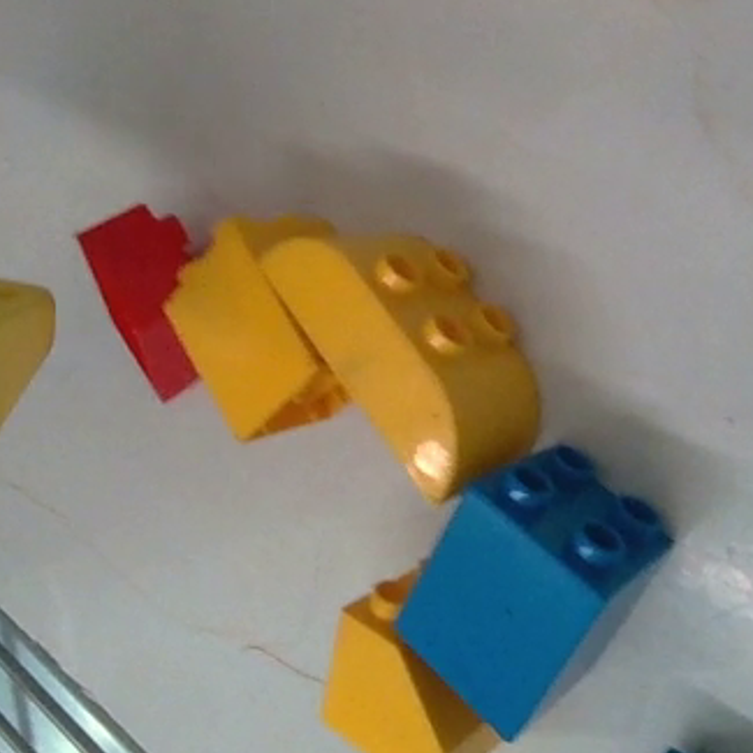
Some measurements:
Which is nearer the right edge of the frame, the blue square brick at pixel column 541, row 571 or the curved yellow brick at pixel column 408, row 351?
the blue square brick
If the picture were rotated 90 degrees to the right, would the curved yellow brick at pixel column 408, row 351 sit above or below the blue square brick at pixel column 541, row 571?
above
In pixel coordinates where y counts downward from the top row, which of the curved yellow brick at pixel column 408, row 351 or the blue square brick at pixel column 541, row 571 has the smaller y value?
the curved yellow brick
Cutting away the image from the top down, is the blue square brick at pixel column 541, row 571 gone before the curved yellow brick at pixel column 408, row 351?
no
